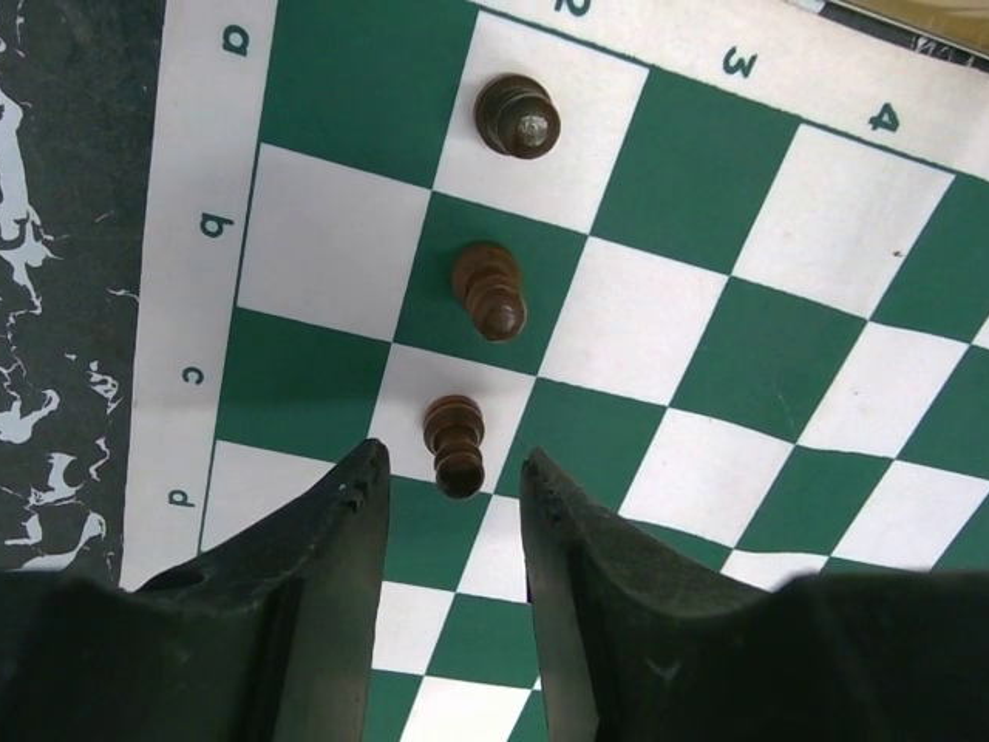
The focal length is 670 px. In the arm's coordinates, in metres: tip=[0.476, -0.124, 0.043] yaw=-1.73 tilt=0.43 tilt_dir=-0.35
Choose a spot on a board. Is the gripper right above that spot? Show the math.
Board: pixel (813, 224)
Where the gripper would land: (448, 428)
Gap right in the image ≈ 0.086 m
Gap up in the image ≈ 0.046 m
Image right, in the arm's axes = (cos(yaw), sin(yaw)) = (cos(-1.73), sin(-1.73)) = (-0.159, -0.987)
Image up, in the arm's axes = (-sin(yaw), cos(yaw)) = (0.987, -0.159)
Move = gap right × image right + gap up × image up = 0.086 × (-0.159, -0.987) + 0.046 × (0.987, -0.159) = (0.032, -0.092) m
New position = tip + move = (0.476, -0.124) + (0.032, -0.092) = (0.508, -0.216) m
Distance to move = √(0.032² + (-0.092)²) = 0.097 m
Lined up (within 0.02 m)? 0.097 ≥ 0.02, so no
